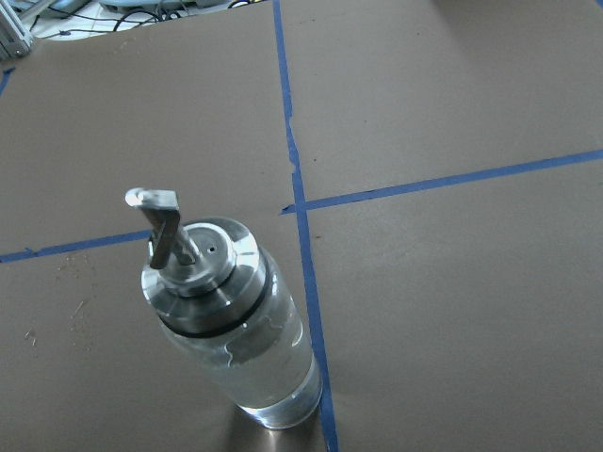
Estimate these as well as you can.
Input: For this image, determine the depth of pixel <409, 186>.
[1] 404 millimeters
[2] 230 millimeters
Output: 1
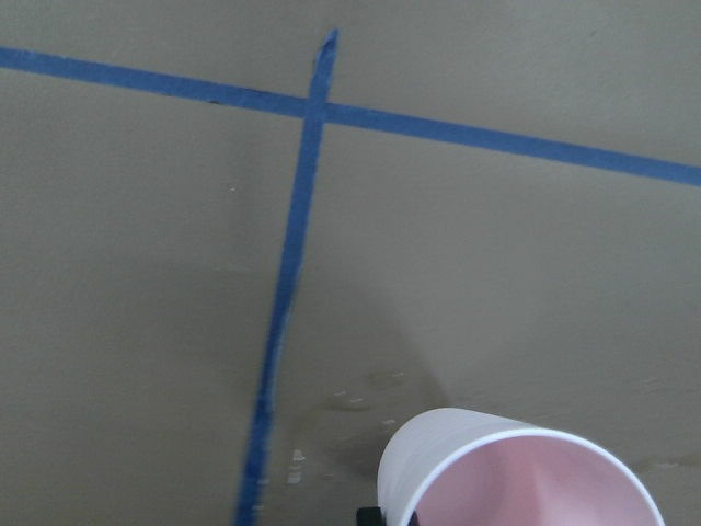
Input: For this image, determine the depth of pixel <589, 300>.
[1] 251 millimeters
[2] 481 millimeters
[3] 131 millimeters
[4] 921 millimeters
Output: 1
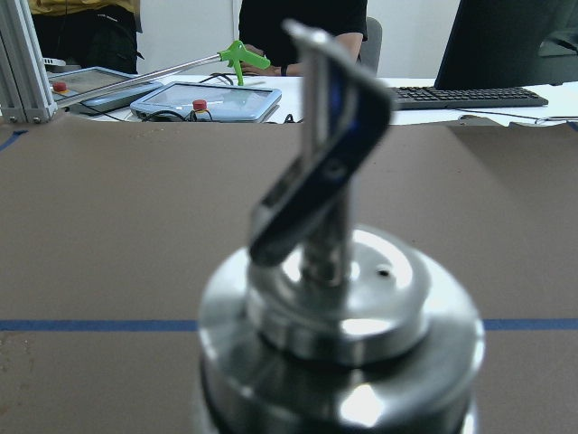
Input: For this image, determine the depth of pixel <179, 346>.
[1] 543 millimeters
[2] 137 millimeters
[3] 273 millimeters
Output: 3
